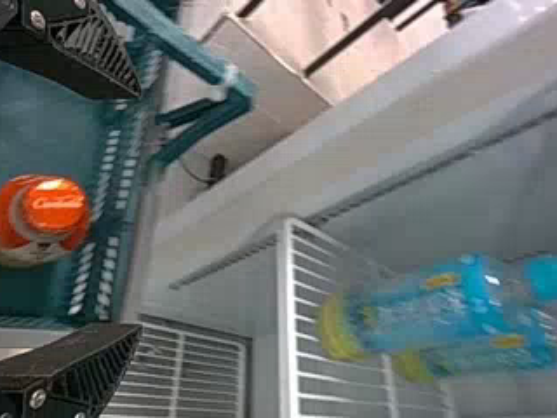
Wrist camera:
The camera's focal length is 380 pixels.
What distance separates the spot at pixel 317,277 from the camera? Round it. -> about 43 centimeters
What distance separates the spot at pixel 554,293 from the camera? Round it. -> about 27 centimeters
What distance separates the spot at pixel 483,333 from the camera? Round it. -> about 28 centimeters
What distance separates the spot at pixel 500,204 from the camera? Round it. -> about 41 centimeters
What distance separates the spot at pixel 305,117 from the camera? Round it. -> about 129 centimeters
